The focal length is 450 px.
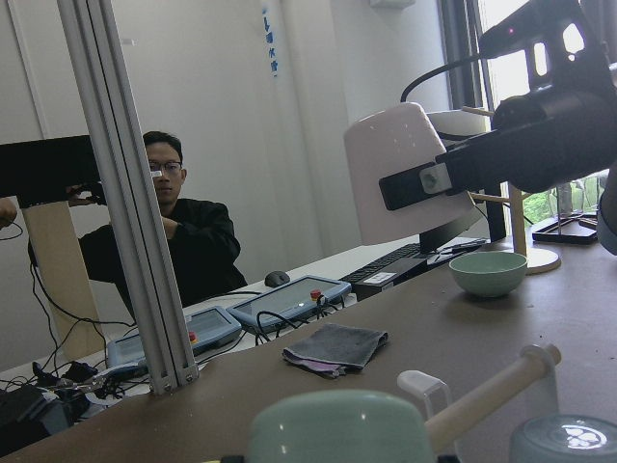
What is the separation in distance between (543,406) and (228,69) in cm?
282.0

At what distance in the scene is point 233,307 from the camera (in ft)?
4.024

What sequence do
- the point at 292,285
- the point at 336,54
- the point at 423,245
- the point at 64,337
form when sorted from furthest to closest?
1. the point at 336,54
2. the point at 292,285
3. the point at 64,337
4. the point at 423,245

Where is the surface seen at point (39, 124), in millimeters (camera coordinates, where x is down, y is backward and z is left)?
(-547, -2240, 1352)

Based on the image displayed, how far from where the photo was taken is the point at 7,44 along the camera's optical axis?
2.146m

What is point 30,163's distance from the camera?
106.0cm

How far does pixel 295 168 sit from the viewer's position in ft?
9.050

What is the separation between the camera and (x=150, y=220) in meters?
0.625

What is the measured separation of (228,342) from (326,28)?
1.964 metres

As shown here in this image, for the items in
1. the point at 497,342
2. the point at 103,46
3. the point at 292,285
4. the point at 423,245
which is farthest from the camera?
the point at 292,285

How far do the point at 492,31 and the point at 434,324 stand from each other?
19.59 inches

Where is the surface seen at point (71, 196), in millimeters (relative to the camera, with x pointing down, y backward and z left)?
(-96, -1133, 600)

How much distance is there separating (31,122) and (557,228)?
92.58 inches

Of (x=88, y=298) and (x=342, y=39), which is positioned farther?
(x=342, y=39)

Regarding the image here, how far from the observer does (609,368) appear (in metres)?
0.522

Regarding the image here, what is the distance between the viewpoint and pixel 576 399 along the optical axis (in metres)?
0.478

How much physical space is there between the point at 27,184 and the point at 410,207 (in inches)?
41.96

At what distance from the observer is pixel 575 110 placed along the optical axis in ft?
0.940

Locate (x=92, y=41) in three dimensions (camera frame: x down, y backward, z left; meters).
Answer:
(-0.247, -0.575, 0.279)

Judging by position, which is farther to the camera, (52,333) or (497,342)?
(52,333)

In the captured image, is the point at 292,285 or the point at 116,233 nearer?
the point at 116,233

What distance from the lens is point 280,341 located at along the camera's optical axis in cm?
76.0

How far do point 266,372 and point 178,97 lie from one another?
2306mm
